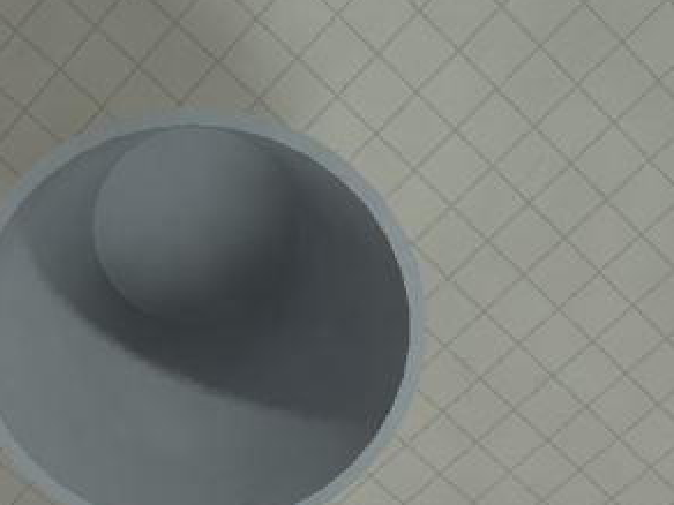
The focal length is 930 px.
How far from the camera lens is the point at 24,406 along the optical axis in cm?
17.4

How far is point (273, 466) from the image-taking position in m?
0.189

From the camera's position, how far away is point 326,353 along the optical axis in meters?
0.206

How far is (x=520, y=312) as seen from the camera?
0.855 feet

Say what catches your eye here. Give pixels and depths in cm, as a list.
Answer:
- cup [192,323]: 24.5 cm

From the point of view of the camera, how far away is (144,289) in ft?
0.787
